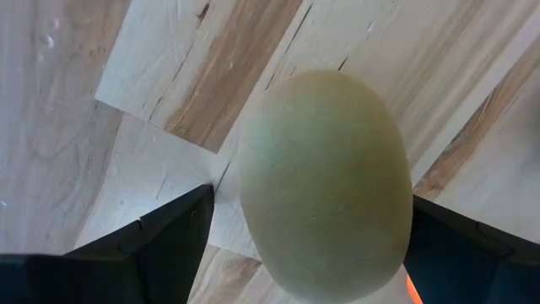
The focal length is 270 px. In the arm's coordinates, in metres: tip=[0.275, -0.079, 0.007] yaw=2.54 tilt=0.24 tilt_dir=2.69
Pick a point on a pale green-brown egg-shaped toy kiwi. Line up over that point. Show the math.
Pale green-brown egg-shaped toy kiwi: at (325, 182)
Where the gripper would land: (296, 201)
Offset right in the picture ≈ -0.006 m, ignoring height (the point only appears right of the landing spot because of the viewpoint)
Offset up in the picture ≈ 0.024 m
Picture right, in the arm's axes = (cos(yaw), sin(yaw)) = (cos(2.54), sin(2.54)) = (-0.824, 0.566)
Picture up, in the arm's axes = (-sin(yaw), cos(yaw)) = (-0.566, -0.824)
Move = offset right * picture right + offset up * picture up = -0.006 * (-0.824, 0.566) + 0.024 * (-0.566, -0.824) = (-0.009, -0.023) m
Goal = tip + move = (0.275, -0.079) + (-0.009, -0.023) = (0.266, -0.102) m
Length of the move = sqrt((-0.009)^2 + (-0.023)^2) = 0.025 m
Lined up already (within 0.02 m)? 0.025 >= 0.02, so no
